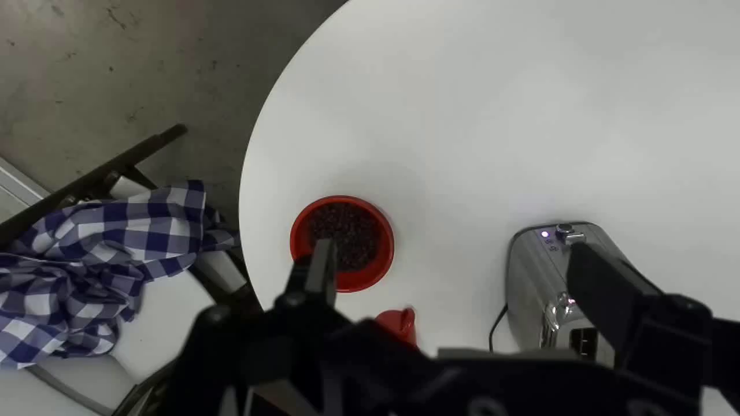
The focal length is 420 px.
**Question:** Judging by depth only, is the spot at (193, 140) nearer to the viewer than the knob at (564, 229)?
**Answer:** no

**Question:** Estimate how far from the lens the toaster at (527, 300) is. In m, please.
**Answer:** 0.656 metres

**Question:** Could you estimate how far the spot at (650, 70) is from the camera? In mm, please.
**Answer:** 600 millimetres

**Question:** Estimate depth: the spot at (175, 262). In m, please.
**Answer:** 1.058 metres

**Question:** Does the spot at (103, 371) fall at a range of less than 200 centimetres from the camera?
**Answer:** yes

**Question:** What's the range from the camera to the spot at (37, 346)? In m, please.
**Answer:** 0.967 metres

